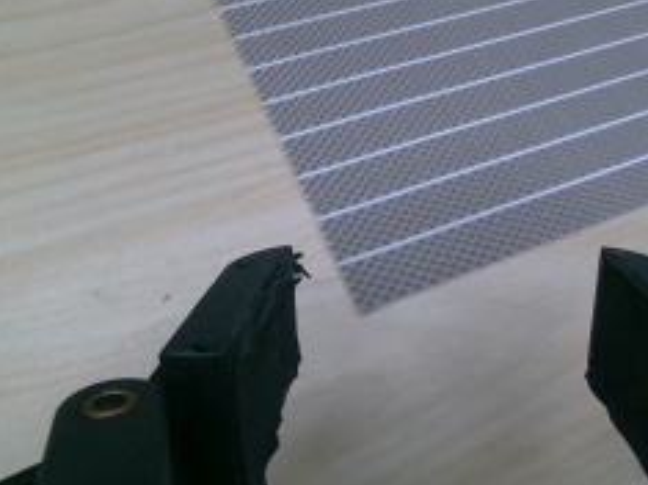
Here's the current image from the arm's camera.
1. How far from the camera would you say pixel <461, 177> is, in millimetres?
around 142 mm
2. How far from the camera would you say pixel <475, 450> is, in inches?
around 4.4 in
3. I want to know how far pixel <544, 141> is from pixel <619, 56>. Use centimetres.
around 4.1 cm
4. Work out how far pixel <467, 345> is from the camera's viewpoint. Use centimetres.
around 12.1 cm
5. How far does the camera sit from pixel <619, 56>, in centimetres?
around 16.1 cm
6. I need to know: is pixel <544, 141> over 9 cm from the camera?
yes
